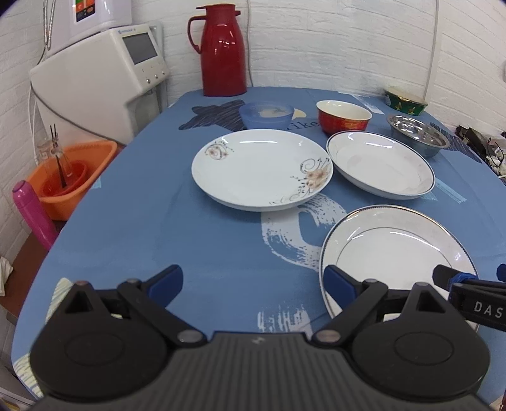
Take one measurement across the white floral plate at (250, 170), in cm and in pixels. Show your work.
True span ~ 17.7 cm
Edge pixels: (191, 170), (332, 170)
Span in the image = 332 - 191 = 141 px
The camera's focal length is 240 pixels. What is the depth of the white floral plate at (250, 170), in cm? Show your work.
Depth = focal length * true span / span in the image = 240 * 17.7 / 141 = 30.1 cm
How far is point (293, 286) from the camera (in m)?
0.206
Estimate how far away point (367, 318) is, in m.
0.071
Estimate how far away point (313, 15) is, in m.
0.546
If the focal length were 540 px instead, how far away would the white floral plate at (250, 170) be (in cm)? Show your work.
Depth = focal length * true span / span in the image = 540 * 17.7 / 141 = 67.8 cm
